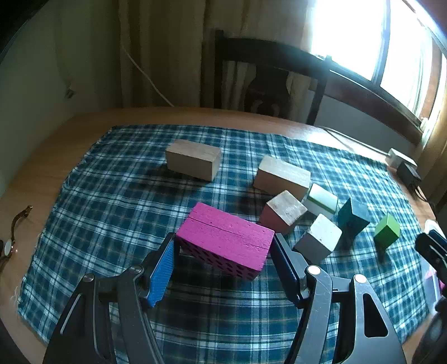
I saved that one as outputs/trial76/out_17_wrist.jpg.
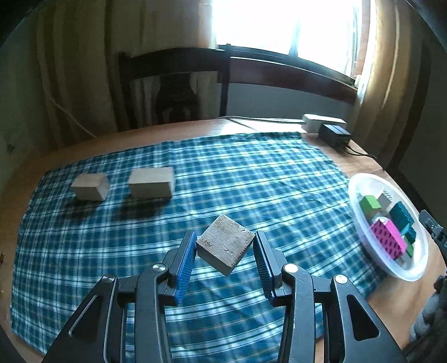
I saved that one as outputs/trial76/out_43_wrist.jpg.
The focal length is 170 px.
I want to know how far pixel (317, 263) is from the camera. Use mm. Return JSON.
{"answer_mm": 164}
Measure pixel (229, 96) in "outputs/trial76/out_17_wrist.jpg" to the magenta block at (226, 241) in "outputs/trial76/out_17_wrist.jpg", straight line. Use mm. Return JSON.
{"answer_mm": 576}
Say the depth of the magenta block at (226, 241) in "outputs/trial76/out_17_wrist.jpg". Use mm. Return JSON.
{"answer_mm": 103}
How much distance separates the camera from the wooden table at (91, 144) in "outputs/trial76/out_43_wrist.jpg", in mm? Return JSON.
{"answer_mm": 339}
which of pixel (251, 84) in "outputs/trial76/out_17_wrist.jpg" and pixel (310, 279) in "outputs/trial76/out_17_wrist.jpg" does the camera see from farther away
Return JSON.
{"answer": "pixel (251, 84) in \"outputs/trial76/out_17_wrist.jpg\""}
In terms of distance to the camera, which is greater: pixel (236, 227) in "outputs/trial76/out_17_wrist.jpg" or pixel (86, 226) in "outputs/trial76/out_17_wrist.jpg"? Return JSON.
{"answer": "pixel (86, 226) in \"outputs/trial76/out_17_wrist.jpg\""}
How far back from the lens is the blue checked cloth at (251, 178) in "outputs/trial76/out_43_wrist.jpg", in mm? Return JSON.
{"answer_mm": 267}
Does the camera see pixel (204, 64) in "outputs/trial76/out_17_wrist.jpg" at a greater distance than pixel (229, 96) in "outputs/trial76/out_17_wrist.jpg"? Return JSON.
{"answer": false}
